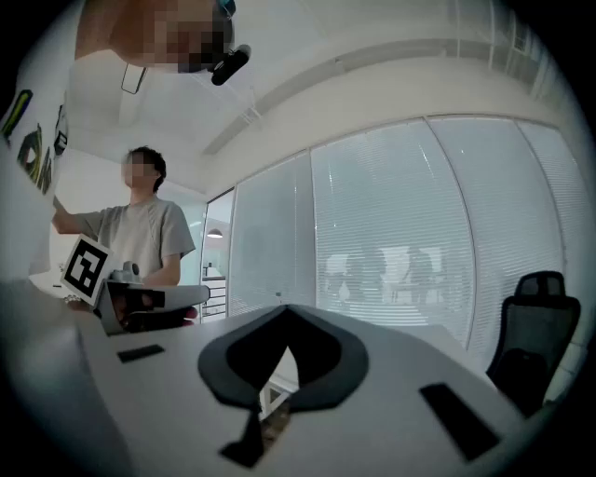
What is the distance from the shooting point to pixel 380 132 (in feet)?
3.11

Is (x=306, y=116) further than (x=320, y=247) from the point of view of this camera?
Yes

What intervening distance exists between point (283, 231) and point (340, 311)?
0.82 metres

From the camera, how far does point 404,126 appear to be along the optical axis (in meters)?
0.84

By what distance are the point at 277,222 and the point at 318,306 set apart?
2.699 ft

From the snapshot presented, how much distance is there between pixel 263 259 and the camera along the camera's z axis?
135.1cm

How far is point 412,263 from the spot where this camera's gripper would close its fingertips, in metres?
0.98

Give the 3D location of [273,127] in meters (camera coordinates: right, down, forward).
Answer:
(-0.338, -1.508, 1.629)

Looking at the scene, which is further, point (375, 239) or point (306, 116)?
point (306, 116)

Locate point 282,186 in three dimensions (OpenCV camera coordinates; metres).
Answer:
(-0.156, -0.512, 1.381)

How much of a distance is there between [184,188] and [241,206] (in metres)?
1.27

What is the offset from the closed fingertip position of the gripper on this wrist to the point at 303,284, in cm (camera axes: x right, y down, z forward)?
(4.9, 33.3, 99.7)

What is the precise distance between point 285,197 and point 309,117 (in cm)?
102.7

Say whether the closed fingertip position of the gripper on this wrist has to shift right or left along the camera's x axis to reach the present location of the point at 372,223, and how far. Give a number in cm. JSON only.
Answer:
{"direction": "right", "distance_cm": 53.3}

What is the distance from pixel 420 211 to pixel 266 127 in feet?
6.95

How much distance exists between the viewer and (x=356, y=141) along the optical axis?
1.06 metres

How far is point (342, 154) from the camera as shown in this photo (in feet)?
3.64

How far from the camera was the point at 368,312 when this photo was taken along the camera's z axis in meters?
0.83

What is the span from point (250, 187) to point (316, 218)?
992 mm

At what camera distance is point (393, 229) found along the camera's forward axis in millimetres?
839

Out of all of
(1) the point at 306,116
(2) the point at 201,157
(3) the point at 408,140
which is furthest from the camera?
(2) the point at 201,157

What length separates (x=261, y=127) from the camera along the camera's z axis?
177.8 centimetres

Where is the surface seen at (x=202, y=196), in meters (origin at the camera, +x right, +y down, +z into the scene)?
(-1.689, -0.725, 2.163)

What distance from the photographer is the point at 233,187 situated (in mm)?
1868

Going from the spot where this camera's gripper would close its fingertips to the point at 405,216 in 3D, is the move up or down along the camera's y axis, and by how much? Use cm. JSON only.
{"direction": "up", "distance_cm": 19.0}

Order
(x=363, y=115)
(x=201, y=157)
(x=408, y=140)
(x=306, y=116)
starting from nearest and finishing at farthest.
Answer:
1. (x=408, y=140)
2. (x=363, y=115)
3. (x=306, y=116)
4. (x=201, y=157)
